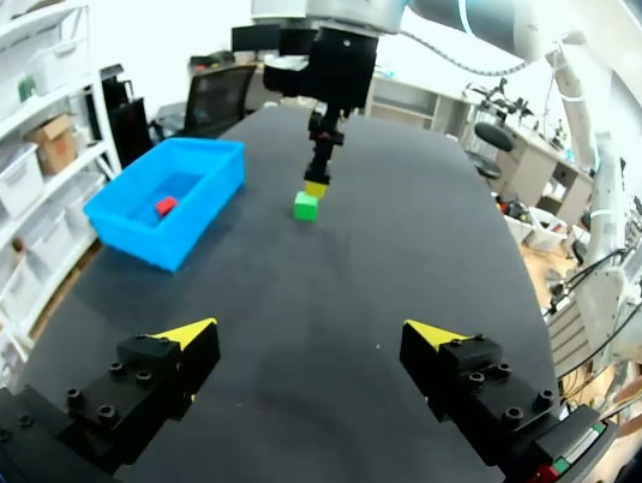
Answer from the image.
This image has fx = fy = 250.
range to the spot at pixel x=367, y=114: 251.9 centimeters.
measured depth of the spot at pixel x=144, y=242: 23.4 centimeters.
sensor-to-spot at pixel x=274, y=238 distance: 33.1 centimeters.
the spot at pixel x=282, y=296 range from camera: 26.8 centimeters.
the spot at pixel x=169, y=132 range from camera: 117.6 centimeters.
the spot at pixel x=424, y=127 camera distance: 253.4 centimeters.
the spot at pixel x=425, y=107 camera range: 243.5 centimeters.
